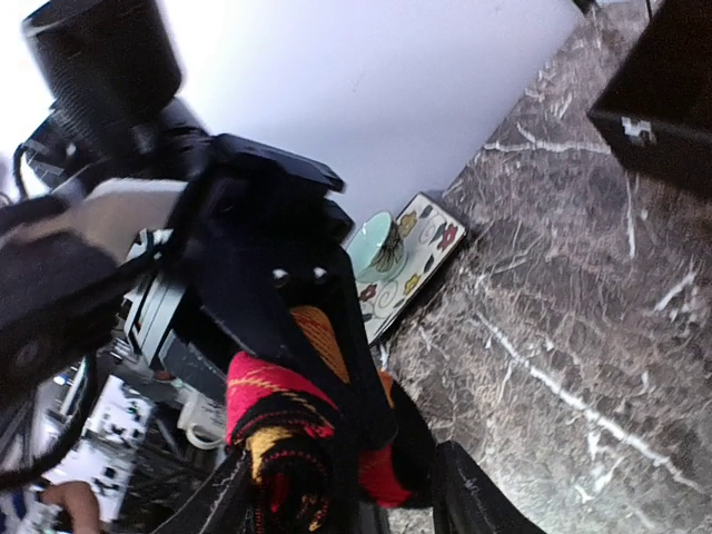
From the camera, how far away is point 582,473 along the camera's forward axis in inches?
7.69

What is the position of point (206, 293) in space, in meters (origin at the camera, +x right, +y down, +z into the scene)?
(-0.042, 0.008, 0.110)

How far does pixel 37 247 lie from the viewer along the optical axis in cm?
7.3

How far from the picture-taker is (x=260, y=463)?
0.078m

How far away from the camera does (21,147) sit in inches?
6.15

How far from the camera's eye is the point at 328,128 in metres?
0.593

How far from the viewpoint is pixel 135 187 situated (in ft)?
0.340

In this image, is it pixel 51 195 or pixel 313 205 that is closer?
pixel 51 195

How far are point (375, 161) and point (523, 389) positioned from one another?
0.451m

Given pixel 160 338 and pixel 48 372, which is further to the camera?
pixel 160 338

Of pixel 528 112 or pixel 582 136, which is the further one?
pixel 528 112

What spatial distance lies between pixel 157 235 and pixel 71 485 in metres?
1.056

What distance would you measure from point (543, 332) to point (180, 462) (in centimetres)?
369.1

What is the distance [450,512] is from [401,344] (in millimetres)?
400

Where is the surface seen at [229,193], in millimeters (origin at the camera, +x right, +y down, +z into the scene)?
(-36, -23, 114)

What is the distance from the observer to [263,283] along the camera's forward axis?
0.113m

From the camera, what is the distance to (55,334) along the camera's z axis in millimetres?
70

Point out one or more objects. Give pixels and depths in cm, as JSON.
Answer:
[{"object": "roll", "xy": [268, 394], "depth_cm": 9.3}]
